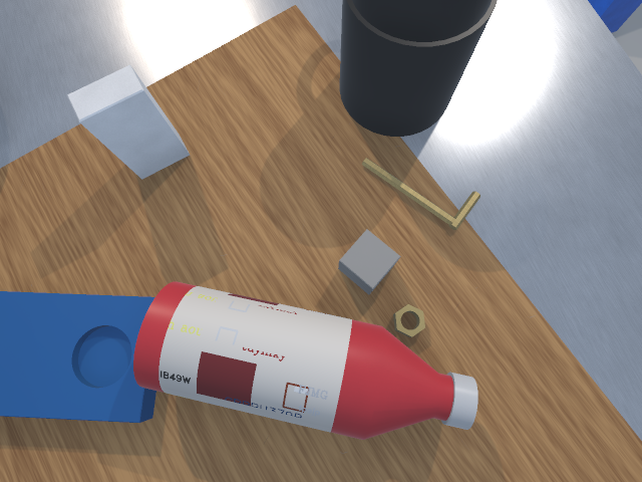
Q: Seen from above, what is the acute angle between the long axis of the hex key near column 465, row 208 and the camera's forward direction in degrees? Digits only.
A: 47
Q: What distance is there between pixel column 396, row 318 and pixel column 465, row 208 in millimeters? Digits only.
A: 98
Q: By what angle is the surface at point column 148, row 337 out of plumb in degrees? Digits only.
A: 85
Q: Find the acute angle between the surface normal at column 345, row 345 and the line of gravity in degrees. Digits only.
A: 29
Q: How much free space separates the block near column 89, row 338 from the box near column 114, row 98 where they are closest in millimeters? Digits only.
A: 93
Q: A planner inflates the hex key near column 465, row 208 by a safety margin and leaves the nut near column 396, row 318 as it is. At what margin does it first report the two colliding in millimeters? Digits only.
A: 67
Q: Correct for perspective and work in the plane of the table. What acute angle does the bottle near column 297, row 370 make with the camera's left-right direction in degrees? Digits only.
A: 12
